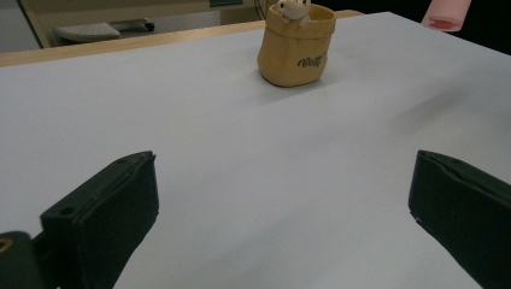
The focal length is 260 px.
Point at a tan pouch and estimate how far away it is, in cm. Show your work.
Pixel: (292, 57)
Edges: (264, 38), (327, 51)
Span in pixels = sqrt((327 - 264)^2 + (51 - 38)^2) = 64 px
True span ≈ 7.4 cm
Distance = focal length * true span / span in pixels = 260 * 7.4 / 64 = 30.1 cm
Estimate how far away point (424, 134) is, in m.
0.270
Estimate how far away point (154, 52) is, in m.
0.362
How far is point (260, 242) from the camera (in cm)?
16.8
